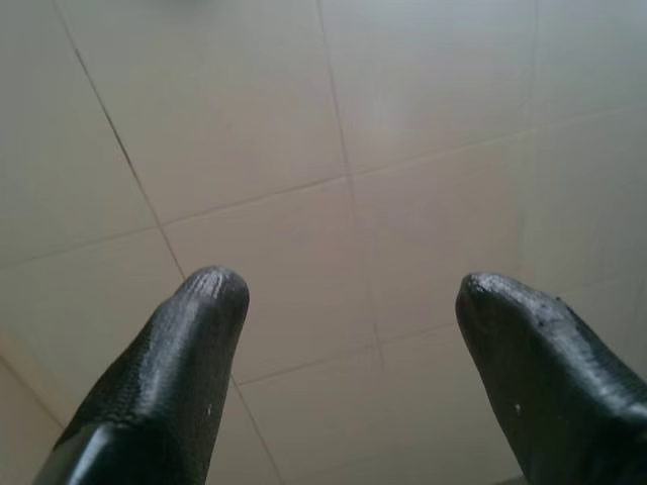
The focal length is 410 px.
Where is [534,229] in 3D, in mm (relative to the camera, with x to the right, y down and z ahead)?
(261, -19, 521)

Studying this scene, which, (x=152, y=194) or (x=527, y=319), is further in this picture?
(x=152, y=194)

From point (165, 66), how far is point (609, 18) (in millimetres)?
417

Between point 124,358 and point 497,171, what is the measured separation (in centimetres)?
47.0

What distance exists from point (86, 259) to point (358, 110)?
320 mm

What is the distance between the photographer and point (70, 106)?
354 mm

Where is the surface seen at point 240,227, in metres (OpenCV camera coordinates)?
(-0.094, -0.018, 0.445)

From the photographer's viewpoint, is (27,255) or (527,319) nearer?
(527,319)

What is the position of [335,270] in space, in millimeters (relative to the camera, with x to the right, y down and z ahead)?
(9, 31, 499)

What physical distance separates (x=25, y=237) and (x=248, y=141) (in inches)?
9.57

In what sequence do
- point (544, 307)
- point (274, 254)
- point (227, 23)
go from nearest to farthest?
point (544, 307)
point (227, 23)
point (274, 254)

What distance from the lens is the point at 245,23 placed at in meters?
0.343

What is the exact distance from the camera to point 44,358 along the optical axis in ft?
1.628

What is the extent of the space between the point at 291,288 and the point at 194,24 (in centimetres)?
29.3

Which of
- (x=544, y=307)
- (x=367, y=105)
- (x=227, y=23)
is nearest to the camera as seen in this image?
(x=544, y=307)

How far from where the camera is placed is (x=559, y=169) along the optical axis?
0.479m

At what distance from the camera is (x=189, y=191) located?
0.414 meters

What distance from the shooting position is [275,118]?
39.0 centimetres

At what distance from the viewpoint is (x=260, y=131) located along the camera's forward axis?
394 mm

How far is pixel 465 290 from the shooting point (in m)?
0.095

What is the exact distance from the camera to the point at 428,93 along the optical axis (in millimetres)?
404

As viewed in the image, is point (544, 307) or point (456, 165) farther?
point (456, 165)

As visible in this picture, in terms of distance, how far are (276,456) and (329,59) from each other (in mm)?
615
